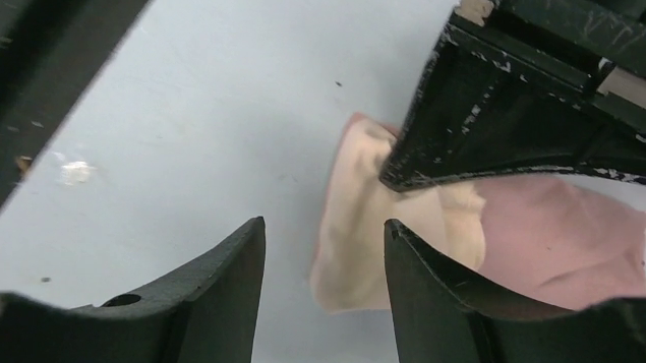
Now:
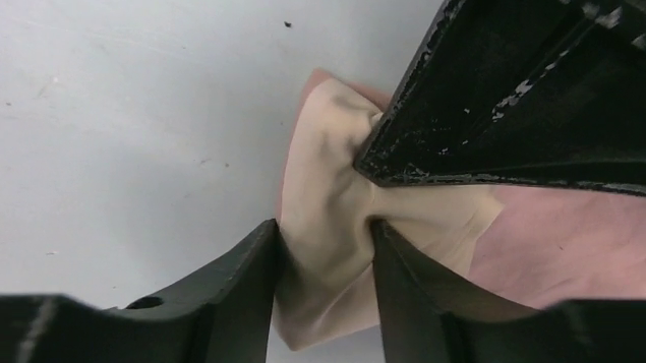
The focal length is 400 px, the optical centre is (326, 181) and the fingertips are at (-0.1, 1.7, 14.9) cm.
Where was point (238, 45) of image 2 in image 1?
[306, 97]
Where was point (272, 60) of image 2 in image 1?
[327, 107]
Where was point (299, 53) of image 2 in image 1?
[345, 102]
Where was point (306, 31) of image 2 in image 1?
[350, 87]
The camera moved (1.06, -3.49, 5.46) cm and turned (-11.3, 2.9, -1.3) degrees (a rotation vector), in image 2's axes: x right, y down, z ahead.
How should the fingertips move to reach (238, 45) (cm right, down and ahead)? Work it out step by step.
Match in image 1: (306, 97)
Lens distortion: small
Corrected for the turn = (306, 97) rotated by (11.3, -2.9, 1.3) degrees = (287, 9)
Shift in x = 287 − 238 = 49 px
Pixels from centre = 287 − 326 = -39 px
Depth = (focal length × move right − pixels from centre × move ahead) ÷ shift = (400 × 1.06 − (-39) × 5.46) ÷ 49 = (424 − (-212.94)) ÷ 49 = 636.94 ÷ 49 = 13.0 cm
Right of the camera = (x − centre x) × depth ÷ focal length = (238 − 326) × 13.0 ÷ 400 = -2.9 cm
Down from the camera = (y − centre y) × depth ÷ focal length = (45 − 181) × 13.0 ÷ 400 = -4.4 cm
From the fingertips = (right, down, depth) − fingertips = (-2.9, -4.4, 13.0) − (-0.1, 1.7, 14.9) = (-2.8, -6.1, -1.9) cm
Between the fingers? no
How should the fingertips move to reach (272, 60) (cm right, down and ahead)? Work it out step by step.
Match in image 1: (327, 107)
Lens distortion: small
Corrected for the turn = (327, 107) rotated by (11.3, -2.9, 1.3) degrees = (309, 21)
Shift in y = 21 − 60 = -39 px
Pixels from centre = 21 − 181 = -160 px
Depth = (focal length × move down − pixels from centre × move ahead) ÷ shift = (400 × (-3.49) − (-160) × 5.46) ÷ (-39) = (-1396 − (-873.6)) ÷ (-39) = -522.4 ÷ (-39) = 13.4 cm
Right of the camera = (x − centre x) × depth ÷ focal length = (272 − 326) × 13.4 ÷ 400 = -1.8 cm
Down from the camera = (y − centre y) × depth ÷ focal length = (60 − 181) × 13.4 ÷ 400 = -4.1 cm
From the fingertips = (right, down, depth) − fingertips = (-1.8, -4.1, 13.4) − (-0.1, 1.7, 14.9) = (-1.7, -5.8, -1.5) cm
Between the fingers? no
